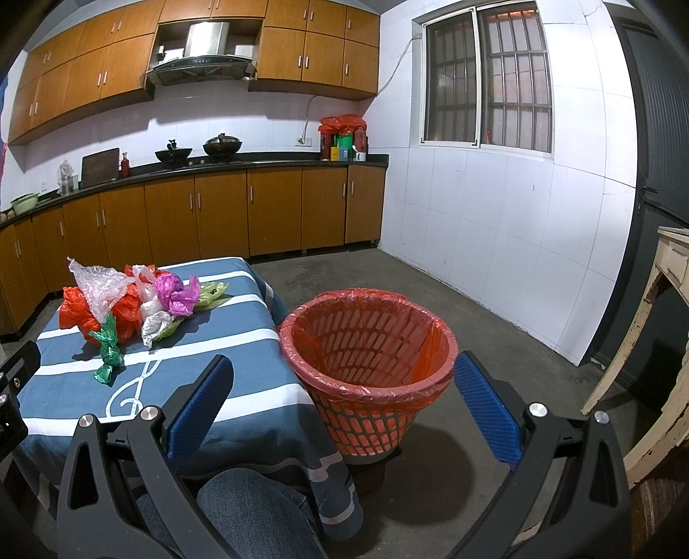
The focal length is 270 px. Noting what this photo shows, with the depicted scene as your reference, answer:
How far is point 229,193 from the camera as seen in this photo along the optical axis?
1.648 meters

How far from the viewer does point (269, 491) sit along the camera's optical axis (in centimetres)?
21.6

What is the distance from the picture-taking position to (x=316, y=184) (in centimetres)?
192.1

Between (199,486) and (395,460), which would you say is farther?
(395,460)

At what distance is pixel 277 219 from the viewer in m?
1.891

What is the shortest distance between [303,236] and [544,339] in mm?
1814

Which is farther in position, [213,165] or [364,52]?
[364,52]

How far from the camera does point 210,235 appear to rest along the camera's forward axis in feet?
5.552

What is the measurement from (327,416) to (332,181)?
187.9 cm

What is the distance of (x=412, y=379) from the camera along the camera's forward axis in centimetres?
49.7

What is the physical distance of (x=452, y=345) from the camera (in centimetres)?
39.0

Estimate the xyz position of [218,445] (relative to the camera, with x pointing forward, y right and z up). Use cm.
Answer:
(22.9, -13.9, -18.5)

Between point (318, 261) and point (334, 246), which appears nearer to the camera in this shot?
point (318, 261)

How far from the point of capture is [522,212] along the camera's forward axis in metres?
1.166

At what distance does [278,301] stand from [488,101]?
1796 mm

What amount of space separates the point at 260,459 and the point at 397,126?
227.2cm

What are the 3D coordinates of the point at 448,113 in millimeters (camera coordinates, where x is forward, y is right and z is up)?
(1657, 810, 1297)

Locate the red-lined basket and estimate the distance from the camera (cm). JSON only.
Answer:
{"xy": [368, 366], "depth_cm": 57.7}
